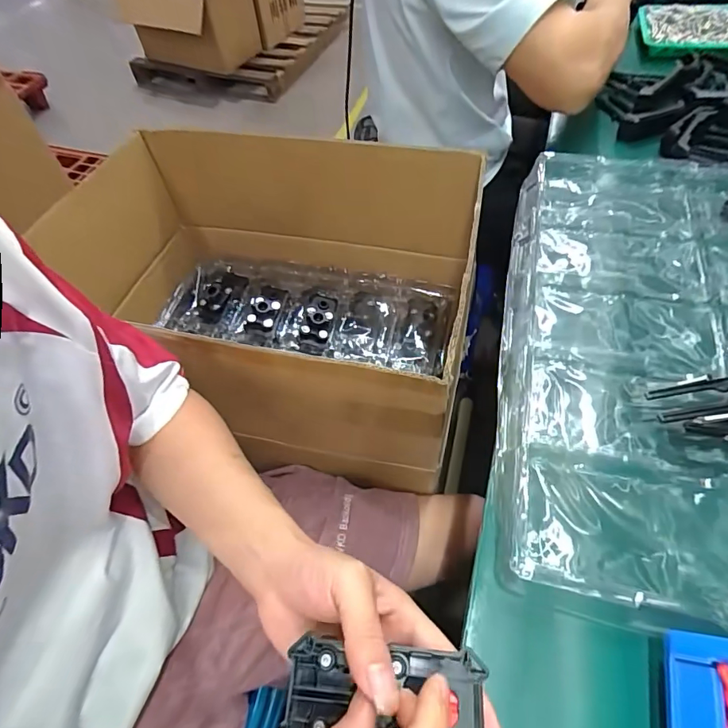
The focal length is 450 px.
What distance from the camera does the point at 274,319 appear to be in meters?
0.78

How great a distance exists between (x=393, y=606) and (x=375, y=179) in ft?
1.98

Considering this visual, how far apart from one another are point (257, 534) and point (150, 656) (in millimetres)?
199

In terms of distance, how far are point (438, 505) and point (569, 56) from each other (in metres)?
0.59

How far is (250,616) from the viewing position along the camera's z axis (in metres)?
0.47

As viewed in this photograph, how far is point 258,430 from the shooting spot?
0.57m

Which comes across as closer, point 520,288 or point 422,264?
point 520,288

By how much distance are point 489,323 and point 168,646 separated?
4.047ft

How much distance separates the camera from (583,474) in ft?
1.16

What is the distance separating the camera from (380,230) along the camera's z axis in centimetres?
77.6

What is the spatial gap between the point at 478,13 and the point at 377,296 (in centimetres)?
44.3

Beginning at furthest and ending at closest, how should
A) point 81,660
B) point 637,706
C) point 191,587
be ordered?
point 191,587 → point 81,660 → point 637,706

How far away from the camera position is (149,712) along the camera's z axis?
1.276 ft

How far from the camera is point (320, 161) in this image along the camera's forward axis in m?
0.70

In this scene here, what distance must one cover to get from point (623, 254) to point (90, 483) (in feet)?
1.85

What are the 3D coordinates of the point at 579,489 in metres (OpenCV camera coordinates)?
(0.168, 0.097, 0.347)

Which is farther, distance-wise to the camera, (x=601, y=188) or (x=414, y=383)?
(x=601, y=188)

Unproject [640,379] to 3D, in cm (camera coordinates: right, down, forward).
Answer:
(24.6, 1.4, 39.8)

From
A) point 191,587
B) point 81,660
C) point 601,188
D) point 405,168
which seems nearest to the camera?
point 81,660

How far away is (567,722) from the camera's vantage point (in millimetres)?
276

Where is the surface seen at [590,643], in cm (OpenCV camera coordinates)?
(15.0, 18.5, 29.6)

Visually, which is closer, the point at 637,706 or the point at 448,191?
the point at 637,706

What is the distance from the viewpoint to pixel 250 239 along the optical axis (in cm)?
86.6
